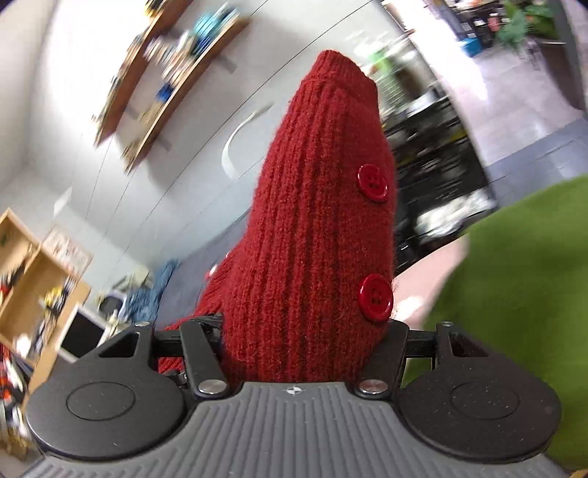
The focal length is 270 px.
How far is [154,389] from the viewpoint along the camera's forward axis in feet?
0.162

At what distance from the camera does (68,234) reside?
2.075 meters

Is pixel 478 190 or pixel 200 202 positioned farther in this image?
pixel 200 202

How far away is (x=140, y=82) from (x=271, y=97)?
785 mm

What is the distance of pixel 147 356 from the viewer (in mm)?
63

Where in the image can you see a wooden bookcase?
(33, 279)

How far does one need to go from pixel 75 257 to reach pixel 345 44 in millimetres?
2858

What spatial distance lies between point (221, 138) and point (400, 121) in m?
0.996

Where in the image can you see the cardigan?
[316,228]

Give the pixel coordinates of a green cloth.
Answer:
(515, 286)

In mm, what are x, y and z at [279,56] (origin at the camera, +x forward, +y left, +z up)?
(1035, 74, 831)

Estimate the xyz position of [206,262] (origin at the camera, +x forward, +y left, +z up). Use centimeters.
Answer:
(172.0, 58.6, -15.2)

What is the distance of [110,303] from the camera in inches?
75.65

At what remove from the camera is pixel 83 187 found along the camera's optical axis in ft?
6.093

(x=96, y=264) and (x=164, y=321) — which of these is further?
(x=96, y=264)

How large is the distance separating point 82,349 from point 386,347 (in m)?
1.774

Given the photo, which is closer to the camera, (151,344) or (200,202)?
(151,344)

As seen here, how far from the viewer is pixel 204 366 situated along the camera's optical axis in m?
0.063

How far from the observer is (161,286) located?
6.884ft

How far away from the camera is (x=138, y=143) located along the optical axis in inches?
55.73
